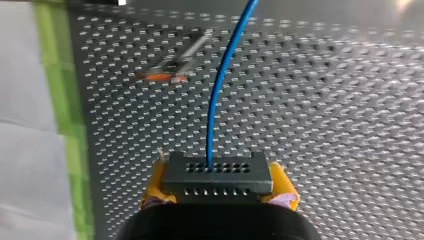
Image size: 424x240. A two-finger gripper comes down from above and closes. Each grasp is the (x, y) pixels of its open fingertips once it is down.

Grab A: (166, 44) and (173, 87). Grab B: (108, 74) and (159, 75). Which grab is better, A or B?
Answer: A

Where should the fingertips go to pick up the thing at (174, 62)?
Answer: [[170, 51], [175, 81]]

